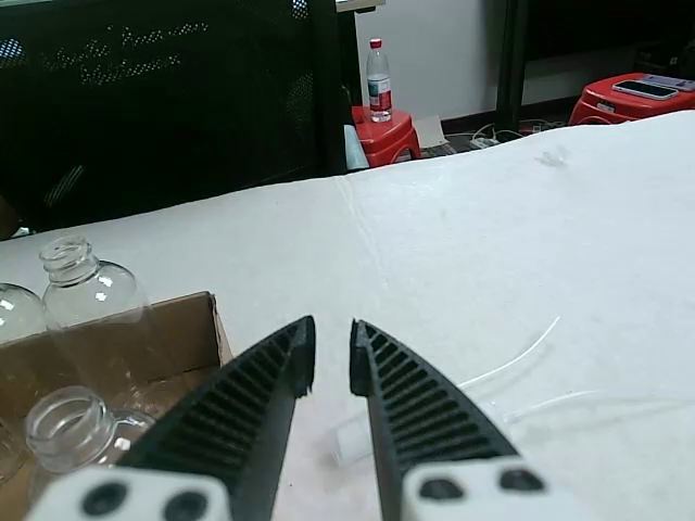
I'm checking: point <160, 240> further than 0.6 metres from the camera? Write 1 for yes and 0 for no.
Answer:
0
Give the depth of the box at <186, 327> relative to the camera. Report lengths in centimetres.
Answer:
26.5 centimetres.
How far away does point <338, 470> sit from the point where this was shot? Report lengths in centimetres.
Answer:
22.7 centimetres.
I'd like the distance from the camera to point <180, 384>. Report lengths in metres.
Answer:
0.276 metres.
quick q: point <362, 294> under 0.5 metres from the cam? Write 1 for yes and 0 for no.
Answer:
1
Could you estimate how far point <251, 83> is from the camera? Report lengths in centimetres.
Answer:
52.7 centimetres.
